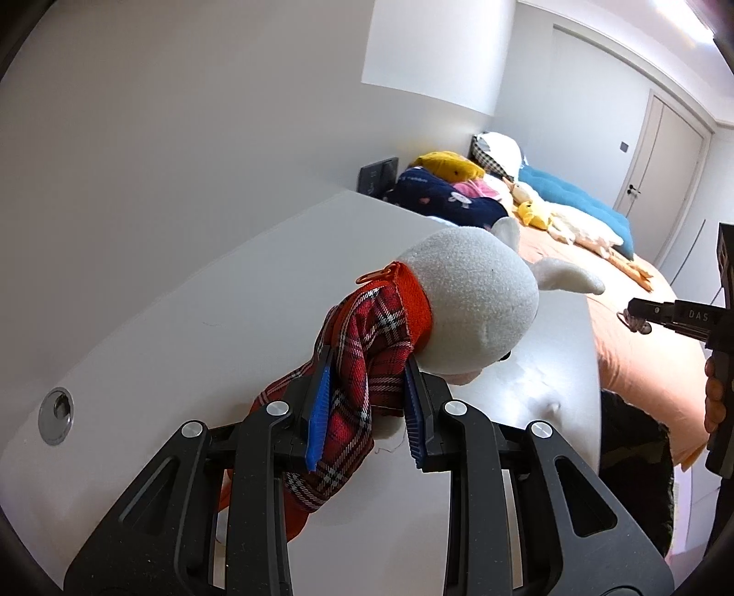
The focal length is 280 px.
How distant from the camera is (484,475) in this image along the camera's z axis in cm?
5.0

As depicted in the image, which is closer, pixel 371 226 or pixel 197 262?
pixel 197 262

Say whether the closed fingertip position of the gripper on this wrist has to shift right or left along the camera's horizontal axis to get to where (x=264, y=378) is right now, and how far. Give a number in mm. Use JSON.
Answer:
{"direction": "left", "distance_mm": 87}

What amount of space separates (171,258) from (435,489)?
13.36 inches

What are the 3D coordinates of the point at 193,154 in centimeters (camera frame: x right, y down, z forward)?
(-18.2, -14.3, 22.6)

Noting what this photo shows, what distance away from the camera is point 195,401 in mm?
187

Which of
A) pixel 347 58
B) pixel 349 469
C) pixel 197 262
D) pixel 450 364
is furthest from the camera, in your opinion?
pixel 347 58

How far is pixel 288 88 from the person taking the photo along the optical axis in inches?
11.12

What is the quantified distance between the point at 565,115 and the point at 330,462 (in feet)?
10.380

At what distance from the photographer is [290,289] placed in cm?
30.5

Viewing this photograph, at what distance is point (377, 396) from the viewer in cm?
9.9

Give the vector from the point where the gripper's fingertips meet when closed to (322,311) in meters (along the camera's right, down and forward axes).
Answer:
(-0.048, -0.015, 0.157)

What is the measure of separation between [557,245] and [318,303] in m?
1.379

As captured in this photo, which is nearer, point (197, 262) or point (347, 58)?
point (197, 262)

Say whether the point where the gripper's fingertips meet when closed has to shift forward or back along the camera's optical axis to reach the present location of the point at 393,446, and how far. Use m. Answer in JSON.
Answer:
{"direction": "forward", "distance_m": 0.059}

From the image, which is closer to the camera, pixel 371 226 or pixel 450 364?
pixel 450 364

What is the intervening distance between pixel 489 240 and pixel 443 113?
3.140ft

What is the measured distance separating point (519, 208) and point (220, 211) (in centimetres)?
149.9

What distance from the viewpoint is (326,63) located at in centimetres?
30.6

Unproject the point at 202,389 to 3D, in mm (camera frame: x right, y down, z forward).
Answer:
(-140, 82, 197)

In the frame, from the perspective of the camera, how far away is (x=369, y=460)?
180mm

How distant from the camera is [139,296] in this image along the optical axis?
23.4 centimetres

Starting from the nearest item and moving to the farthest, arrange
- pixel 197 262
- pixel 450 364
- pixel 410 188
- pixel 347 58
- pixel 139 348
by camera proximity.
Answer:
pixel 450 364 < pixel 139 348 < pixel 197 262 < pixel 347 58 < pixel 410 188

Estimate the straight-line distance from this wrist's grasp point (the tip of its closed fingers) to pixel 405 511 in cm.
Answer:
12.2

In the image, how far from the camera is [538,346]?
28.7 cm

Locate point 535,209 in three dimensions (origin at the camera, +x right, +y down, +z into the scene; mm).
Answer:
(892, -444, 1283)

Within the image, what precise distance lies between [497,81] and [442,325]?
2.662 m
